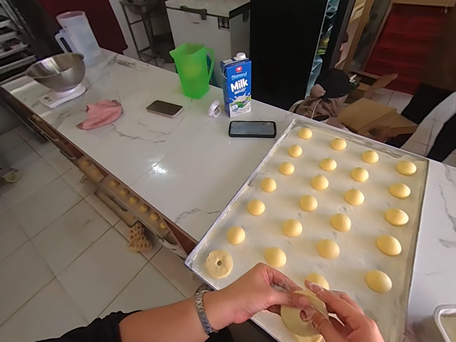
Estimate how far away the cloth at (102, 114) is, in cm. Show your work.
Opposite edges: (77, 124), (122, 112)
True size across the line of sight ≈ 18.9 cm
Size in the image = √((122 - 77)² + (124 - 112)²) = 47 px
Focal length ≈ 210 px
Depth = focal length × true size / size in the image = 210 × 18.9 / 47 = 84.4 cm
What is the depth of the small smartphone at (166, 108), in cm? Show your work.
Opposite edges: (148, 105), (179, 112)
True size across the line of sight ≈ 13.3 cm
Size in the image = √((179 - 148)² + (112 - 105)²) = 32 px
Depth = focal length × true size / size in the image = 210 × 13.3 / 32 = 87.3 cm
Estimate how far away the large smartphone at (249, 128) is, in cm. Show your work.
Opposite edges: (228, 128), (276, 129)
True size across the line of sight ≈ 17.7 cm
Size in the image = √((276 - 228)² + (129 - 128)²) = 48 px
Depth = focal length × true size / size in the image = 210 × 17.7 / 48 = 77.4 cm
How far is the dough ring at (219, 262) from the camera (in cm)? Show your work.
Opposite edges: (219, 249), (219, 278)
True size across the line of sight ≈ 6.8 cm
Size in the image = 278 - 249 = 29 px
Depth = focal length × true size / size in the image = 210 × 6.8 / 29 = 49.2 cm
